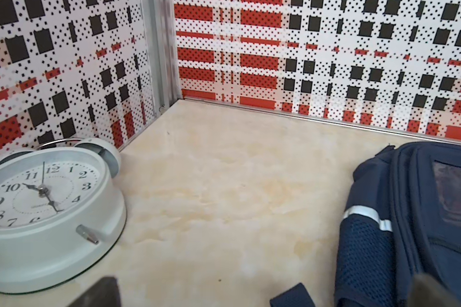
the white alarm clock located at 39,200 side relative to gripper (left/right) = left
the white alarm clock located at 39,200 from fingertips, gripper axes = left by 0.184 m; down by 0.079 m; forward by 0.131 m
